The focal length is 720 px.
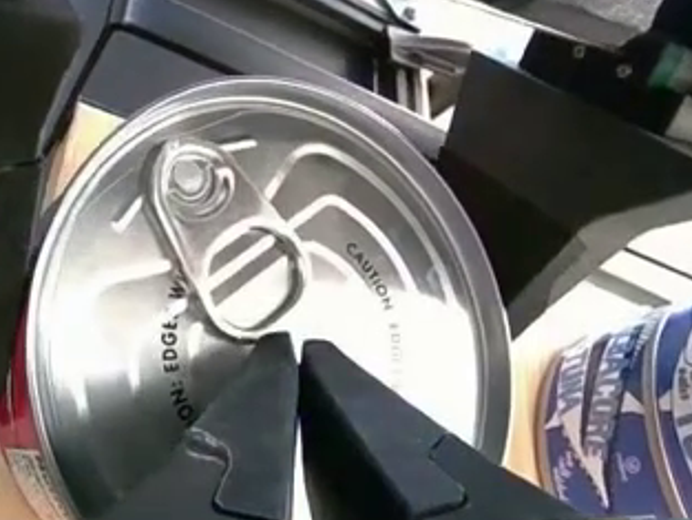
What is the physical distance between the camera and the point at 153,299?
0.112 meters

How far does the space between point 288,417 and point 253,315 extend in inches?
1.57

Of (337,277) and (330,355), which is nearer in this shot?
(330,355)

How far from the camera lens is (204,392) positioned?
0.371 feet

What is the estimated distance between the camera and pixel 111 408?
0.352ft

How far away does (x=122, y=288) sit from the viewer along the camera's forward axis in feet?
0.361

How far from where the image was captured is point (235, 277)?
11.6 centimetres

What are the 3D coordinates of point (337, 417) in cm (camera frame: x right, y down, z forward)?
(-0.1, 1.8, 8.1)

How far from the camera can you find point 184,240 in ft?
0.373

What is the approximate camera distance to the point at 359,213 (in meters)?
0.132

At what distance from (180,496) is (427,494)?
22 millimetres

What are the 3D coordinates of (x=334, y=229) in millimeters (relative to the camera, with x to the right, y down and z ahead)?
(-2, -6, 129)

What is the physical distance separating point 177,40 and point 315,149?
0.471ft

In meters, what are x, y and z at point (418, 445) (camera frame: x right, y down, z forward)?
(0.007, 0.019, 0.074)

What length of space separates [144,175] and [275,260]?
2.6 centimetres

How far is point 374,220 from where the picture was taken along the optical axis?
133 mm

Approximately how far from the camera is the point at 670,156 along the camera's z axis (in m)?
0.134

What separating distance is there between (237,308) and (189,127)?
0.101 ft

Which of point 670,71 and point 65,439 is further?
point 670,71

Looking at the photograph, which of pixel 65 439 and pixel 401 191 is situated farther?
pixel 401 191
